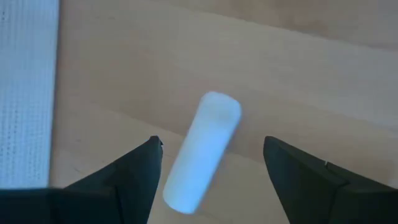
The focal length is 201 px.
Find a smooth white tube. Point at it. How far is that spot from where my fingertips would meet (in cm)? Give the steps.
Where the fingertips would meet: pixel (217, 144), depth ≈ 10.9 cm
Smooth white tube: pixel (202, 152), depth ≈ 12.8 cm
Ahead = object depth − fingertip depth = 12.8 − 10.9 = 1.9 cm
Right of the fingertips ≈ -0.8 cm
Down from the fingertips ≈ 0.8 cm
Distance = √(ahead² + right² + down²) = √(1.9² + (-0.8)² + 0.8²) = 2.2 cm
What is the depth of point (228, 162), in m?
0.142
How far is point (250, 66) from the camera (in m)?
0.139
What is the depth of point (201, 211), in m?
0.146
